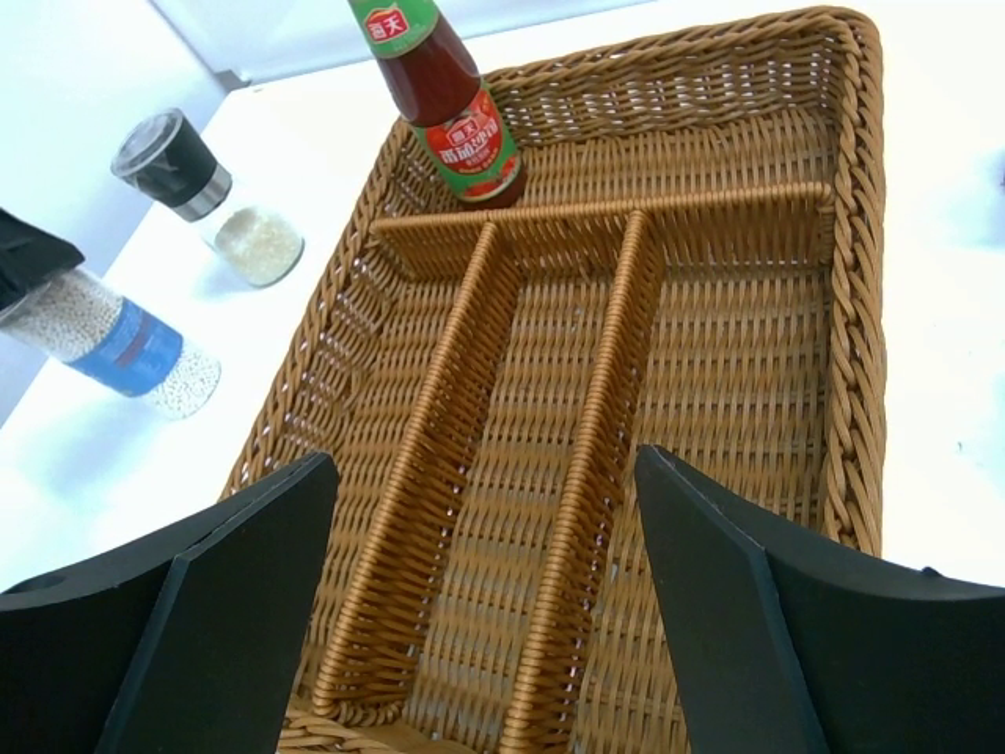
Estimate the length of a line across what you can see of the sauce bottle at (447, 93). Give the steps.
Actual size ≈ 5.0 cm
Opposite edges: (402, 116), (481, 77)
Size in the image = sqrt((481 - 402)^2 + (116 - 77)^2) = 88 px
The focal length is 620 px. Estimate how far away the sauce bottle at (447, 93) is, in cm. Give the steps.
Depth = focal length * actual size / size in the image = 620 * 5.0 / 88 = 35.2 cm
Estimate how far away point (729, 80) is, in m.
0.353
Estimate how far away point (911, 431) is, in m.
0.260
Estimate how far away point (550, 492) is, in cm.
30.6
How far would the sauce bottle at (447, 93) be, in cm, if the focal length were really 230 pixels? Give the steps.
Depth = focal length * actual size / size in the image = 230 * 5.0 / 88 = 13.1 cm
